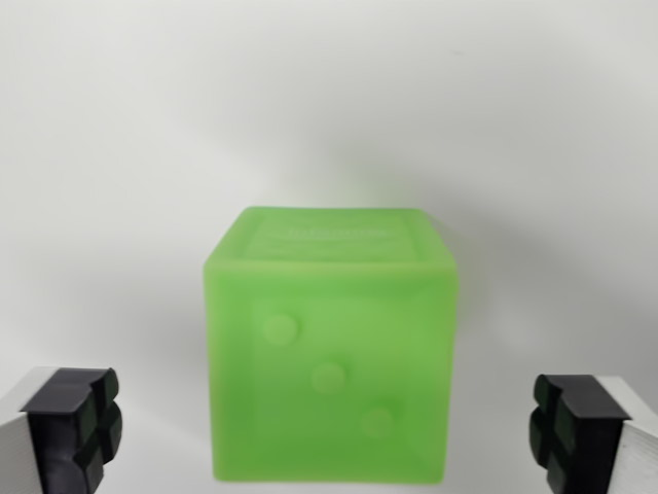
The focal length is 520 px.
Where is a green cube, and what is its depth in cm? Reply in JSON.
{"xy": [330, 303], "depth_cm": 10.6}
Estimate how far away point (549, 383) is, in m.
0.104
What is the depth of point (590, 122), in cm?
14.9
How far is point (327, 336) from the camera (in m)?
0.108
